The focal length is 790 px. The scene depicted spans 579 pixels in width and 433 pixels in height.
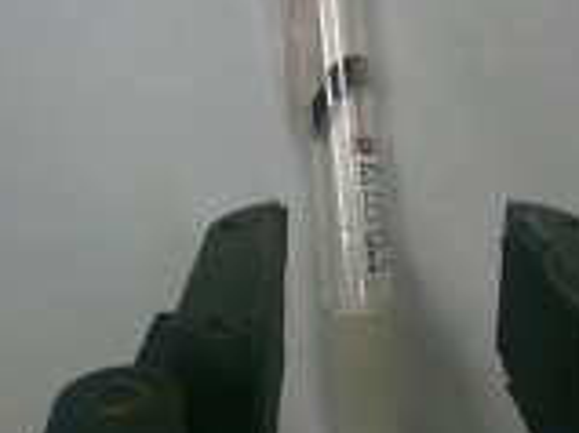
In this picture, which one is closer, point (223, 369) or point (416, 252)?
point (223, 369)

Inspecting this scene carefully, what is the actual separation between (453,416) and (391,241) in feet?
0.102

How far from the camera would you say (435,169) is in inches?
5.42

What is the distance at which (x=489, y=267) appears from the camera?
0.133 metres

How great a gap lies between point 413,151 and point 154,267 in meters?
0.051

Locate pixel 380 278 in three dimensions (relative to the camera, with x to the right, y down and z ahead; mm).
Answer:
(15, 10, 129)

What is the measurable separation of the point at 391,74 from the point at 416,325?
45 millimetres

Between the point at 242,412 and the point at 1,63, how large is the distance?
10.7cm

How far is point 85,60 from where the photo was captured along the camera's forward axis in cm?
15.1

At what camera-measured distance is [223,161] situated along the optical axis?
0.473 ft

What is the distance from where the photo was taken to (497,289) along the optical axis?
133mm

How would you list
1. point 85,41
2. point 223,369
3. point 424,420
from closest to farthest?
1. point 223,369
2. point 424,420
3. point 85,41

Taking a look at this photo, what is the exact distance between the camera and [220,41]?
0.148 m

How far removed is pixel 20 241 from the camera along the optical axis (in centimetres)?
14.8

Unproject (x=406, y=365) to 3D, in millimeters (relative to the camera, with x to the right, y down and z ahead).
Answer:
(20, 25, 133)

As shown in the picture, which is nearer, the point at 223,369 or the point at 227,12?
the point at 223,369

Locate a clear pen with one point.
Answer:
(347, 252)

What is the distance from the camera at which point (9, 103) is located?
153 mm
